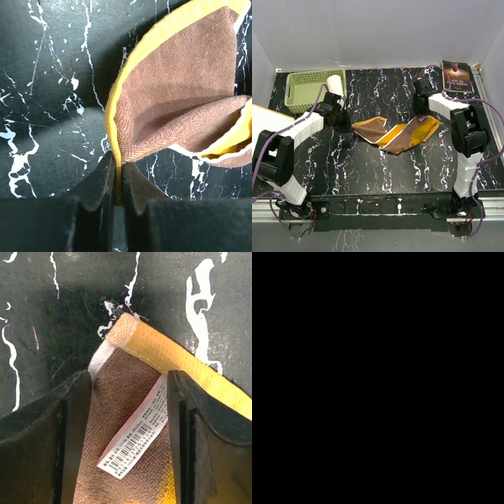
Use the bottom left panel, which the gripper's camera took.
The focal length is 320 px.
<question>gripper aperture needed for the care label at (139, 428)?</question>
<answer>1.6 cm</answer>
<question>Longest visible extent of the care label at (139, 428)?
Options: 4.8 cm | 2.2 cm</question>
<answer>4.8 cm</answer>
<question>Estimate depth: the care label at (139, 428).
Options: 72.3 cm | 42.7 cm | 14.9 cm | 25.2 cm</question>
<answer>14.9 cm</answer>
